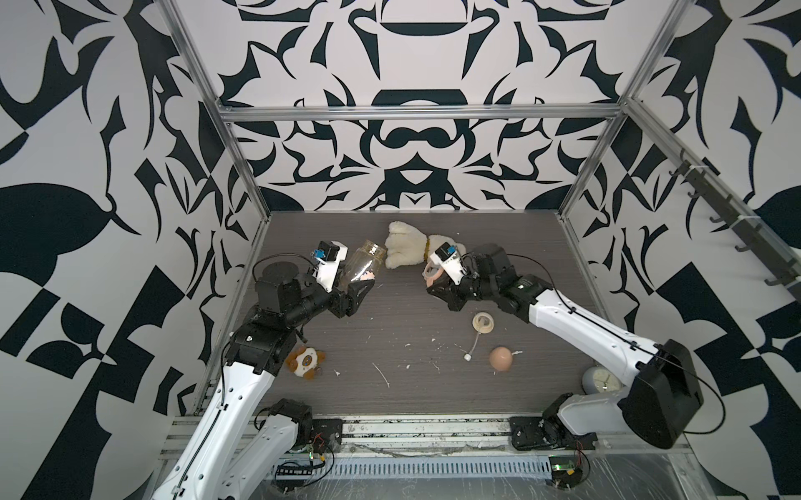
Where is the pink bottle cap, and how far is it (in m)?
(500, 358), 0.841 m
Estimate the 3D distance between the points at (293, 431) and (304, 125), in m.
0.837
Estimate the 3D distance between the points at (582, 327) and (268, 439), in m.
0.580
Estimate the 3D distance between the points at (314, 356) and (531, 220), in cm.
93.5
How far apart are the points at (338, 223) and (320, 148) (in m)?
0.296
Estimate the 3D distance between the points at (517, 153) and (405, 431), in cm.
91.5
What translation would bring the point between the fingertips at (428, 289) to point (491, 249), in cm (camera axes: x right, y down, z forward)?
11.2, -10.4, -16.5
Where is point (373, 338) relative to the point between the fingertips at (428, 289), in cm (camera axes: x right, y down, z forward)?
-14.9, 15.8, 12.4
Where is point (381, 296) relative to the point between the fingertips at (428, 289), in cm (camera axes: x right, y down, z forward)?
-13.2, 5.2, 21.6
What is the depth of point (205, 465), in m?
0.398
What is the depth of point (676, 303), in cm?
78.7
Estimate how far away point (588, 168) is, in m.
1.097
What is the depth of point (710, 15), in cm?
69.2
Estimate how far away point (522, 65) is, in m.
0.861
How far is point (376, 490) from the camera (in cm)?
69.1
